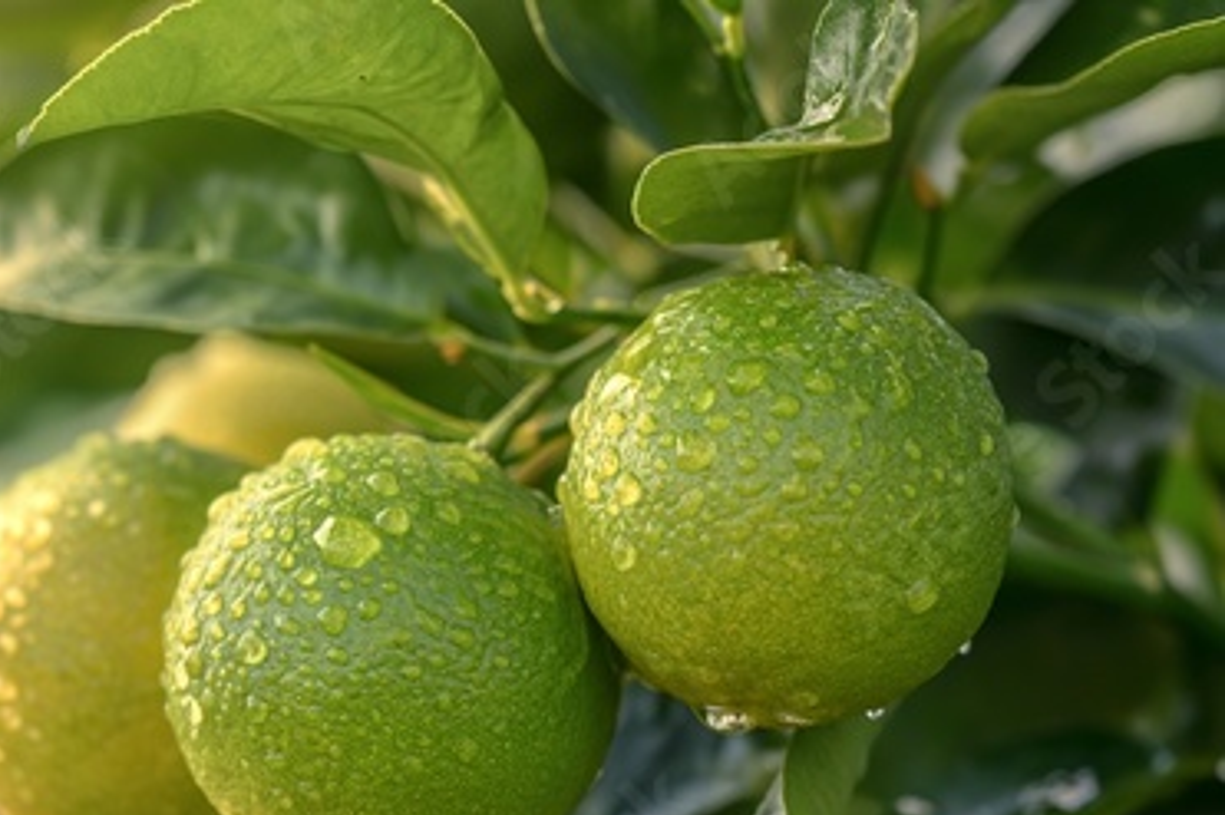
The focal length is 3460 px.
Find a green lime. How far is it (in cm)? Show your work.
Position in the image: (790, 496)
Edges: (721, 727), (856, 275)
Span in pixels = sqrt((856 - 721)^2 + (727 - 275)^2) = 472 px
Real span: about 5.8 cm
Depth = focal length * real span / span in pixels = 3460 * 5.8 / 472 = 42.5 cm
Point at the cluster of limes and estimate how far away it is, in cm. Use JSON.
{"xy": [463, 585], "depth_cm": 43.5}
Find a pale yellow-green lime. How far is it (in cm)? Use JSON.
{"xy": [387, 664], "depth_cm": 43.0}
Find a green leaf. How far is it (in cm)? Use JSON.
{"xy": [193, 239], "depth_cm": 54.1}
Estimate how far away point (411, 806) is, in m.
0.43
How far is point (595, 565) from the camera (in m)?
0.43
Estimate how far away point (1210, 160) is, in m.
0.53
